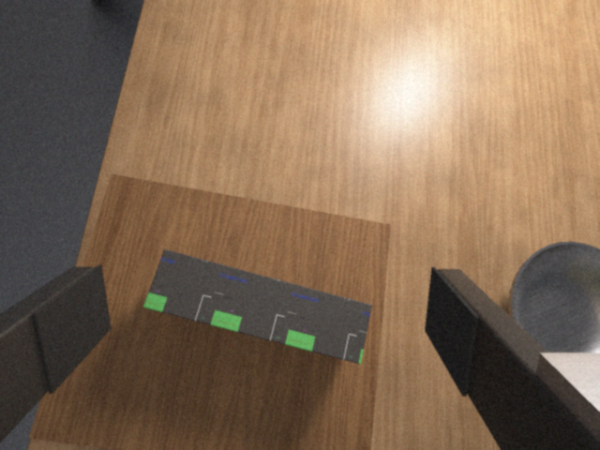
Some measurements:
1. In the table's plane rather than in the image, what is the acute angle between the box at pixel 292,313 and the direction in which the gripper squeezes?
14 deg
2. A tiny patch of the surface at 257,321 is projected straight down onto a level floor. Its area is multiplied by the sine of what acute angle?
90 deg
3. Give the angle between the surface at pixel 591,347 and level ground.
28 deg
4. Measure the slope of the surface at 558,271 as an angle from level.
33 deg
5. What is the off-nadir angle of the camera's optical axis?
16 deg
